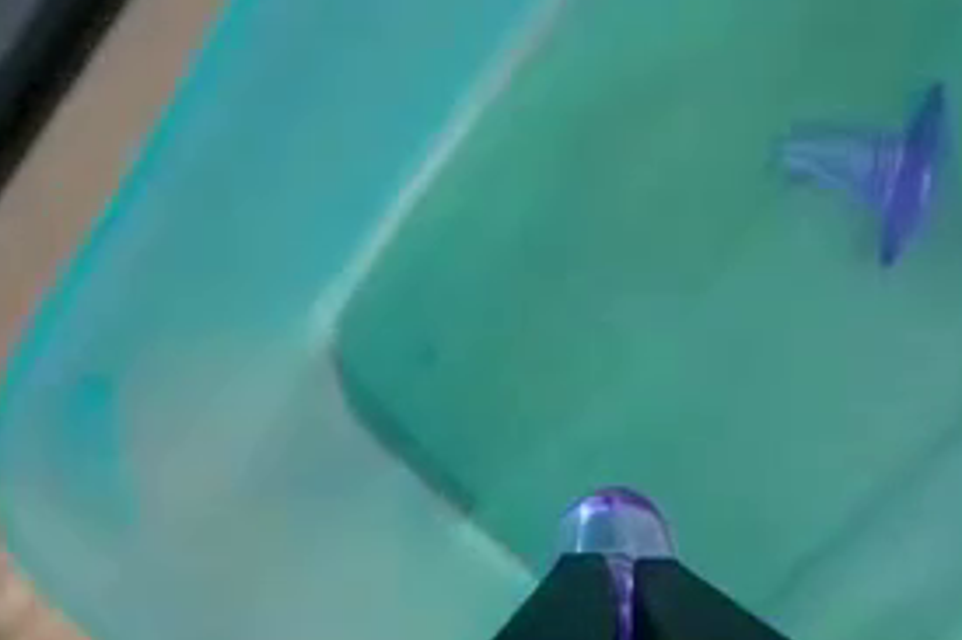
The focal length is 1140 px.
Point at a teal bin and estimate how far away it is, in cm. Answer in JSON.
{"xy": [460, 292], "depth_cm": 17.4}
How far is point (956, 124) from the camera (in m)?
0.150
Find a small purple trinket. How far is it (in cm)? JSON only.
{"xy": [879, 166], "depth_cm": 15.4}
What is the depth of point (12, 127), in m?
0.179
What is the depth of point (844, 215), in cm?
15.7
